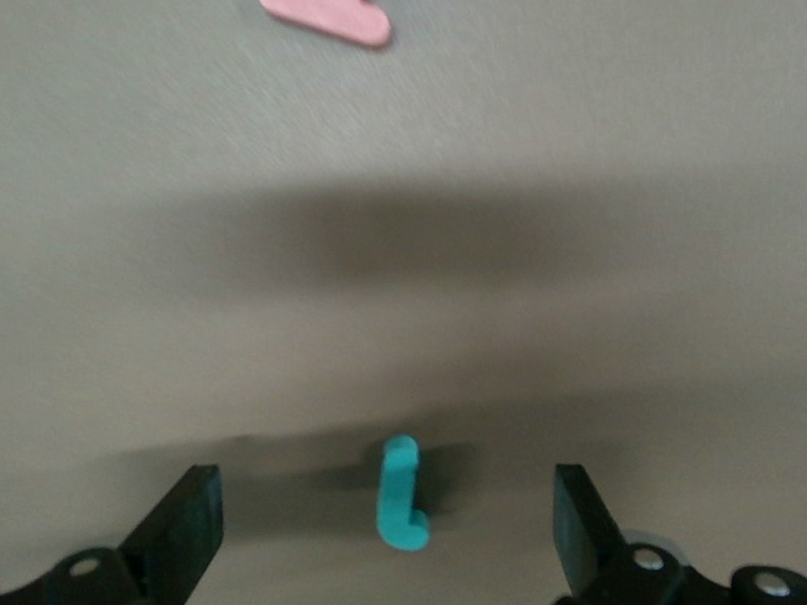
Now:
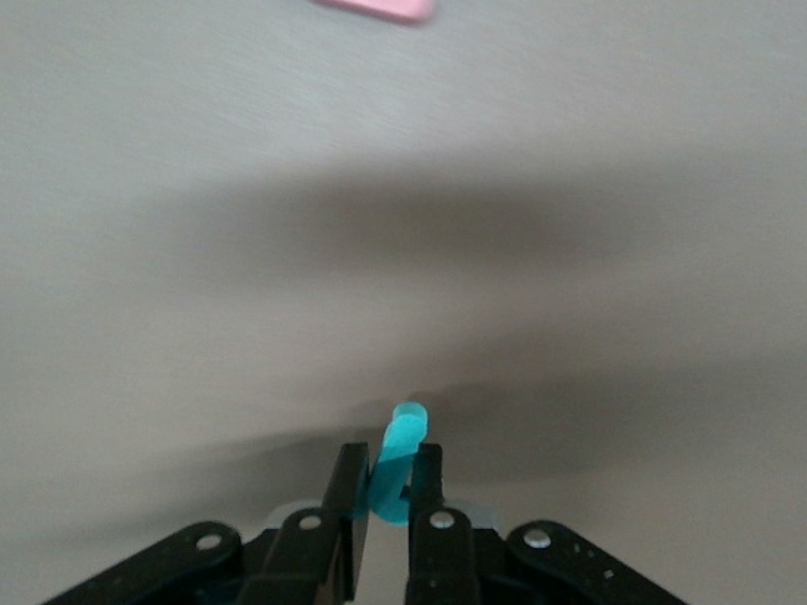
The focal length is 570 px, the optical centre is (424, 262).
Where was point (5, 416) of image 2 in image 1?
out of view
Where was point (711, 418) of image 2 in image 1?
[651, 446]
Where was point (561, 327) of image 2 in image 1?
[509, 351]
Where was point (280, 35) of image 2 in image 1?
[244, 52]
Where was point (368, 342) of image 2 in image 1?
[318, 357]
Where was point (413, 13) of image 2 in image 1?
[375, 40]
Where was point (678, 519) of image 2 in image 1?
hidden
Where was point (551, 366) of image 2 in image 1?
[497, 389]
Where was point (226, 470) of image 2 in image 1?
[170, 478]
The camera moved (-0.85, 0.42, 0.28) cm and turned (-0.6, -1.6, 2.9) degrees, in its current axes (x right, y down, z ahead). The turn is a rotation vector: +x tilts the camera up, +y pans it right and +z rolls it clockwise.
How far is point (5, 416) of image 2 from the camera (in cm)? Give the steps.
Same point in image 1: out of view, so can't triangulate
Estimated depth ≈ 16.1 cm
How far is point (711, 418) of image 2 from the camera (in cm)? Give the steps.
Same point in image 1: (651, 446)
Lens distortion: small
Without the rotation = (651, 446) rotated by (0.6, 1.6, -2.9) degrees = (678, 429)
Shift in x = 678 − 711 = -33 px
Pixels from centre = 678 − 424 = 254 px
Depth = (focal length × move right − pixels from centre × move ahead) ÷ shift = (570 × (-0.85) − 254 × 0.28) ÷ (-33) = (-484.5 − 71.12) ÷ (-33) = -555.62 ÷ (-33) = 16.8 cm
